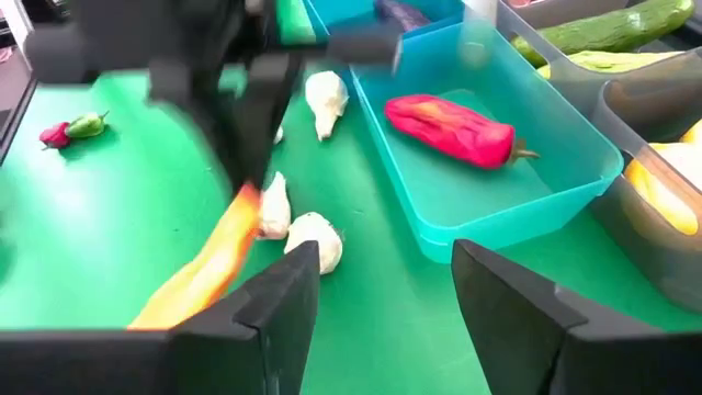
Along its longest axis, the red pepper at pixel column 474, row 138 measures 12.2 cm.
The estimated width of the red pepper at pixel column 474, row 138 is 3.9 cm.
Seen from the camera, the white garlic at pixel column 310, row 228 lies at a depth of 24.8 cm.
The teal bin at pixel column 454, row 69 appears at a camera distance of 33.6 cm.
